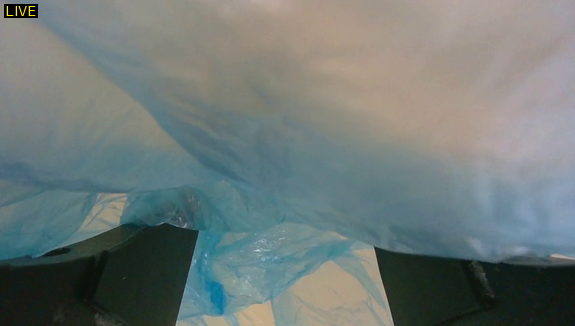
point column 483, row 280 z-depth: 62 millimeters.
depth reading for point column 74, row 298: 61 millimeters.
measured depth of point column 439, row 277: 79 millimeters.
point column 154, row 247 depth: 96 millimeters.
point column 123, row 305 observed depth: 79 millimeters.
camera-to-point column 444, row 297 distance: 77 millimeters.
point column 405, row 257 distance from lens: 102 millimeters.
